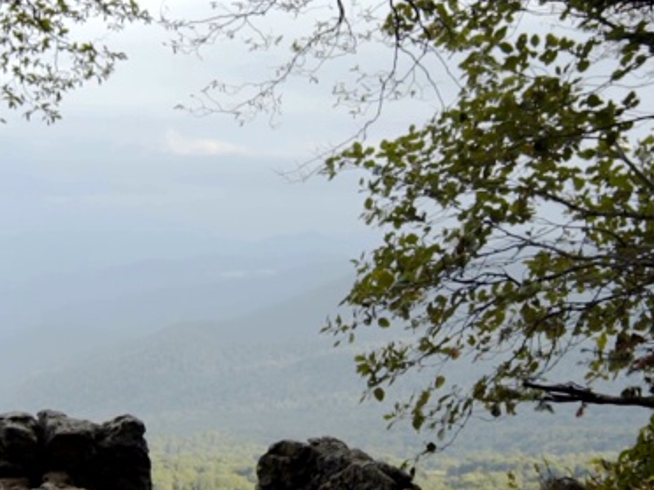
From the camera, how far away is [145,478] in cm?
1060

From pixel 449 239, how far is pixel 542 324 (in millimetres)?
945

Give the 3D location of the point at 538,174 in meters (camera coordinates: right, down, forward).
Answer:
(1.81, -0.60, 6.68)

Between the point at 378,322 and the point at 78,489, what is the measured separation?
5.50 meters

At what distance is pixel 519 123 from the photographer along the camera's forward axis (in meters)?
6.12

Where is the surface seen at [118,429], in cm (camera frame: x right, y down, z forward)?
(-312, 277, 1090)

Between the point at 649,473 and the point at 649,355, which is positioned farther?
the point at 649,473

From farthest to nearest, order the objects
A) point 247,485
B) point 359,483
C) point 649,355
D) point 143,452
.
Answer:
point 247,485
point 143,452
point 359,483
point 649,355

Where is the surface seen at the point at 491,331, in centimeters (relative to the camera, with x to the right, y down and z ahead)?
(129, 69, 609)

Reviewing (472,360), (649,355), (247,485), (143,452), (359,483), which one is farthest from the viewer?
(247,485)

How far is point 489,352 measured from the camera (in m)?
6.10

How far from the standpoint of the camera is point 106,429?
1097cm

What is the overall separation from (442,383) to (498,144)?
196cm

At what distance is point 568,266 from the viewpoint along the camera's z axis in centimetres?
641

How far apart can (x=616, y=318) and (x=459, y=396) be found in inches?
65.1

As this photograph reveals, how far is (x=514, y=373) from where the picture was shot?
5.44 metres

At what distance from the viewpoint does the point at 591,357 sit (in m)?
6.60

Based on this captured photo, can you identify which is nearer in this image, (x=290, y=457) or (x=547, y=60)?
(x=547, y=60)

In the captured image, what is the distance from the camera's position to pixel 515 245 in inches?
235

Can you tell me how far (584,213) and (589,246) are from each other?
54 cm

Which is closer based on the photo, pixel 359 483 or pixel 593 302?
pixel 593 302

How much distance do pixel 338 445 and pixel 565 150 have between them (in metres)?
5.70

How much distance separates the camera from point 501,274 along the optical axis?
232 inches
